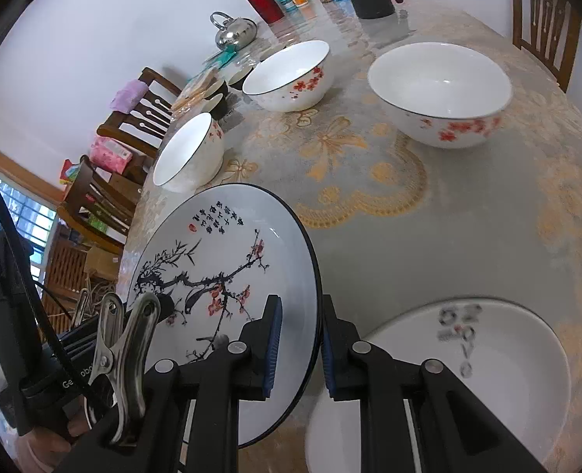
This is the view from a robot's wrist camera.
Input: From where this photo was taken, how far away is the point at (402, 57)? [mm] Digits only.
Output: 165
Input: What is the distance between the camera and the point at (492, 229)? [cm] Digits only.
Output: 13.2
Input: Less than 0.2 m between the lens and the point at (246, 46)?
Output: Nope
